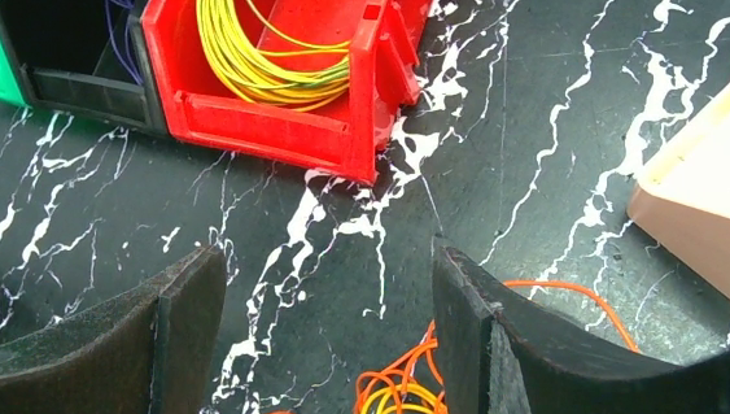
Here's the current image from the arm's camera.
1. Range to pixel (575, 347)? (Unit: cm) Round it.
8 cm
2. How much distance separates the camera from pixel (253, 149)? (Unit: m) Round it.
0.28 m
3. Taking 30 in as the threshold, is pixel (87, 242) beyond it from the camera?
No
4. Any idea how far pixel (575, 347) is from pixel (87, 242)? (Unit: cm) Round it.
33 cm
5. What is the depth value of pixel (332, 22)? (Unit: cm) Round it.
32 cm
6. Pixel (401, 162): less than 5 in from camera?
No
